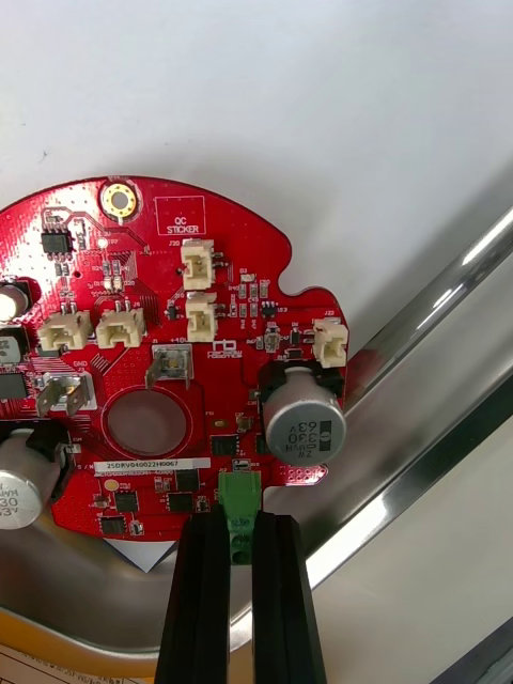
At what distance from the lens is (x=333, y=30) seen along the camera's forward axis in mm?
93

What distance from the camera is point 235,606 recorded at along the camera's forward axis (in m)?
0.112

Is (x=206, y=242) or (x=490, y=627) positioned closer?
(x=206, y=242)

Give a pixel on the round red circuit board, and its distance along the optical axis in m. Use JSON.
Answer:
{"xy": [160, 353], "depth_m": 0.094}

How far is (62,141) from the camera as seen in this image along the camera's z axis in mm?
94

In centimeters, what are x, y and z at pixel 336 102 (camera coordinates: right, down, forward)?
(2.1, -5.4, 9.9)

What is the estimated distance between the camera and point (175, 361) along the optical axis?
0.313 feet

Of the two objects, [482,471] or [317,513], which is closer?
[317,513]

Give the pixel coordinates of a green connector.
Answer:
[238,499]

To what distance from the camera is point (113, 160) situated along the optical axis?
0.097 metres

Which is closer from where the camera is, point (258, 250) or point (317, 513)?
point (258, 250)

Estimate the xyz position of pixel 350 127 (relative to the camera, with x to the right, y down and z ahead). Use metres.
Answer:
(0.025, -0.049, 0.101)

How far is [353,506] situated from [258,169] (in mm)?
86

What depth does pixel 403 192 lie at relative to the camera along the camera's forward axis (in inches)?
4.25

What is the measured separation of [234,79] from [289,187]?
0.027 metres

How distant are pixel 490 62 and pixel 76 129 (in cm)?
9.9

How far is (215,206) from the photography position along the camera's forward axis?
84 millimetres

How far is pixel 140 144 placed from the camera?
0.096 m
